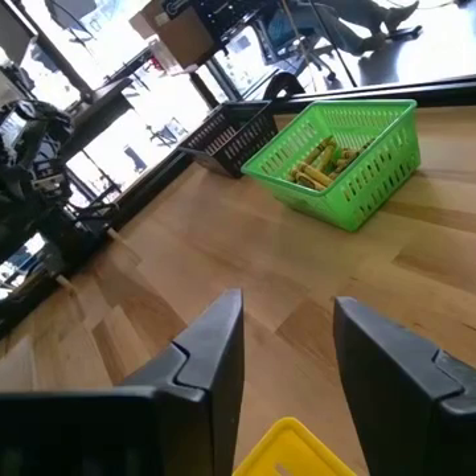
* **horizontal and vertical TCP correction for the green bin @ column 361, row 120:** right 8.5 centimetres, then up 1.8 centimetres
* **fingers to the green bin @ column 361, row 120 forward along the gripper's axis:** 32.3 centimetres
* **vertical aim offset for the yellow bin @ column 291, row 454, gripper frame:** down 9.6 centimetres
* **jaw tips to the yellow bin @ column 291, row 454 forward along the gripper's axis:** 4.4 centimetres
